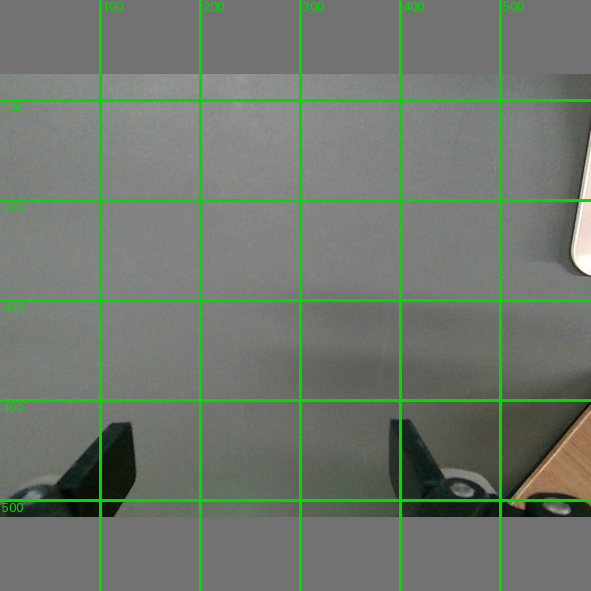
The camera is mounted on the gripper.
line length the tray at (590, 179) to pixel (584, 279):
12.2 cm
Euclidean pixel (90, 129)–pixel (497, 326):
56.4 cm
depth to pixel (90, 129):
51.9 cm
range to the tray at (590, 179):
51.3 cm
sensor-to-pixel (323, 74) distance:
49.5 cm
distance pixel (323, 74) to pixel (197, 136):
16.4 cm
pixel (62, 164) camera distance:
53.0 cm
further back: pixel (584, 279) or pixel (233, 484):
pixel (233, 484)
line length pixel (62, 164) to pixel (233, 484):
49.3 cm
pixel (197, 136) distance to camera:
51.6 cm
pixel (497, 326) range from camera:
56.4 cm
